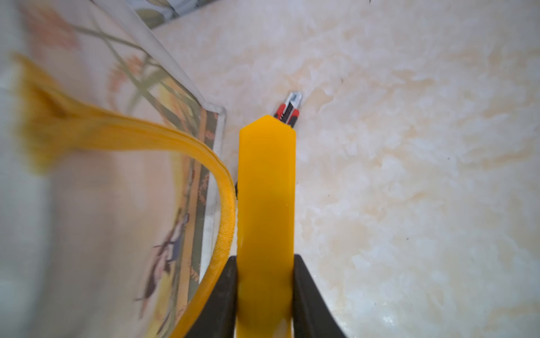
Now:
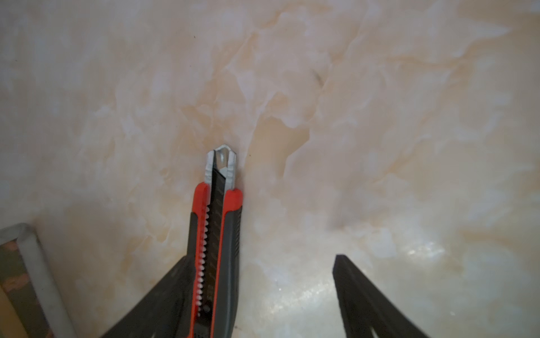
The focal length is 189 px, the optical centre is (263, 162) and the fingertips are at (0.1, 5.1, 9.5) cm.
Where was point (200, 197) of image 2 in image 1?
[280, 110]
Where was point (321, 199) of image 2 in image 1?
[331, 125]
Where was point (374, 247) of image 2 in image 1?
[348, 150]
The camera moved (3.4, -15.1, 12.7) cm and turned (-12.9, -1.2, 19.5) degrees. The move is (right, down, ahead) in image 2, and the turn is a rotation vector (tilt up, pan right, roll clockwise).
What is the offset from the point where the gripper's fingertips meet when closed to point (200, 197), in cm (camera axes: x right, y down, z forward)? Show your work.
In image 1: (280, 110)
Lens distortion: small, but non-square pixels can throw off triangulation
Depth by eye ≈ 11.3 cm
Right of the camera ≈ -3.8 cm
Down from the camera ≈ 1.9 cm
From the fingertips = (right, down, depth) - fingertips = (-3.8, 1.9, 11.3) - (0.1, 5.1, 9.5) = (-3.9, -3.2, 1.8) cm
Would closing now pinch that exact spot? no
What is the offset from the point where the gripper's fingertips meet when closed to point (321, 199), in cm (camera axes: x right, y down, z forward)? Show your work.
In image 1: (331, 125)
Lens distortion: small
Corrected for the turn = (331, 125) rotated by (12.9, 1.2, -19.5) degrees = (316, 54)
Disparity in y = 54 - 199 = -145 px
Pixels from centre = 54 - 162 = -108 px
Depth = (focal length · move down - pixels from centre · move ahead) / disparity = (189 · (-15.1) - (-108) · 12.7) / (-145) = (-2853.9 - (-1371.6)) / (-145) = -1482.3 / (-145) = 10.2 cm
Right of the camera = (x - centre x) · depth / focal length = (321 - 263) · 10.2 / 189 = 3.1 cm
Down from the camera = (y - centre y) · depth / focal length = (199 - 162) · 10.2 / 189 = 2.0 cm
From the fingertips = (right, down, depth) - fingertips = (3.1, 2.0, 10.2) - (0.1, 5.1, 9.5) = (3.0, -3.1, 0.7) cm
Would closing now pinch that exact spot? no
